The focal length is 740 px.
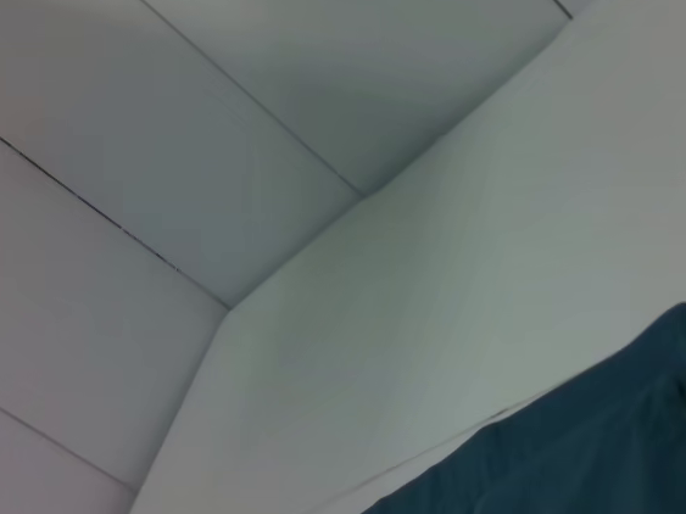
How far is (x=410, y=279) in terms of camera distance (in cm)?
78.8

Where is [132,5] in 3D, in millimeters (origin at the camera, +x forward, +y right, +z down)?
(1036, -288, -344)

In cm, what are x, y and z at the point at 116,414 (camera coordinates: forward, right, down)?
(112.3, -34.0, 23.8)

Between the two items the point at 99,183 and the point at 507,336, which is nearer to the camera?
the point at 507,336

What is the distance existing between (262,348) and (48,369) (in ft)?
1.043

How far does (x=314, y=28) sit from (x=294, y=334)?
408 mm

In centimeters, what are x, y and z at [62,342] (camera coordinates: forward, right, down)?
(112.8, -42.0, 12.9)

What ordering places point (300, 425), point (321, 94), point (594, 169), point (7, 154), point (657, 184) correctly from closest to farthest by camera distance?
point (657, 184) → point (594, 169) → point (300, 425) → point (321, 94) → point (7, 154)

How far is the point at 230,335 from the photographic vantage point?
124.3 cm

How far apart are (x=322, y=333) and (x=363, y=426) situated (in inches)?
9.92

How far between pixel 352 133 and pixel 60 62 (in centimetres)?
44.5

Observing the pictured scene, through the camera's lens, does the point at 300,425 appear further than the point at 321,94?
No

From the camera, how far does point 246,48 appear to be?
1.036 m

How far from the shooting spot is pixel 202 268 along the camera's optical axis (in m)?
1.309

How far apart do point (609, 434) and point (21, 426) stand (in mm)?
864

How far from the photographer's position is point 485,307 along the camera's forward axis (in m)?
0.620

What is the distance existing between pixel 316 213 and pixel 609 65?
551 mm

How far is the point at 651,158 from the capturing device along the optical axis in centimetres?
56.8

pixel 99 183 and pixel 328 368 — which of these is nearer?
pixel 328 368

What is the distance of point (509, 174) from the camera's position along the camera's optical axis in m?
0.761

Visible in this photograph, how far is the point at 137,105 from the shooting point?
44.55 inches

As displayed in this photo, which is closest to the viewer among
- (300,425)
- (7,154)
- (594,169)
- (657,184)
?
(657,184)

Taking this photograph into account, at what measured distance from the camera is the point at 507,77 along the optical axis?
969 mm
